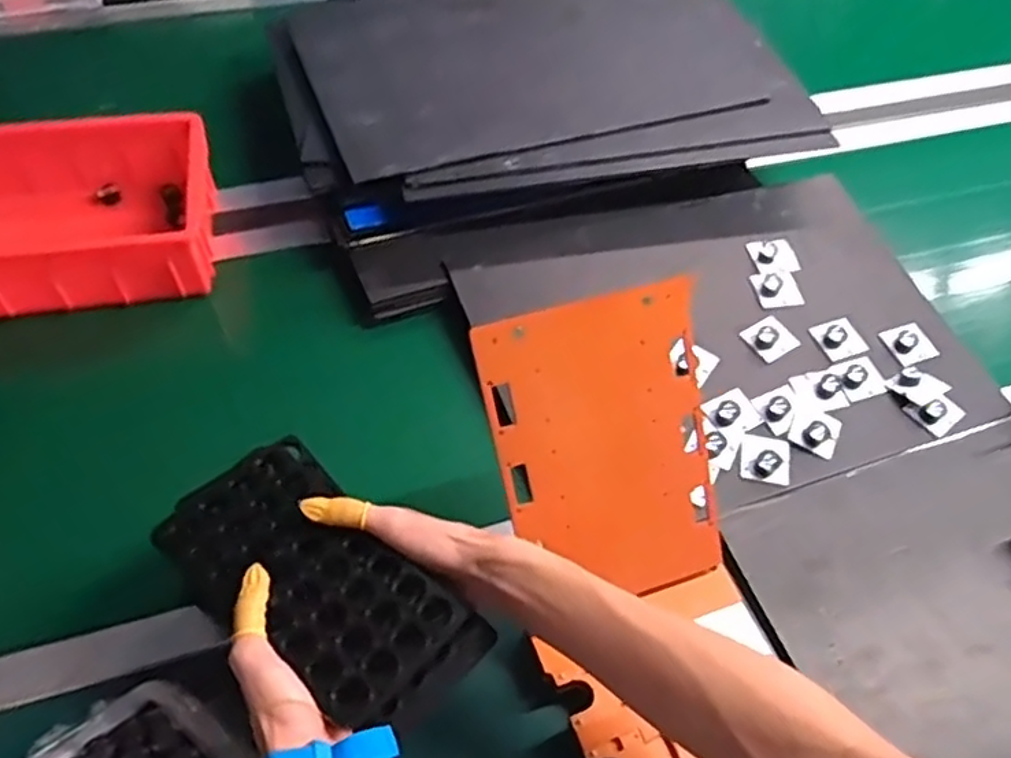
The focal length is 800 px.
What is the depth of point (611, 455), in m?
0.594
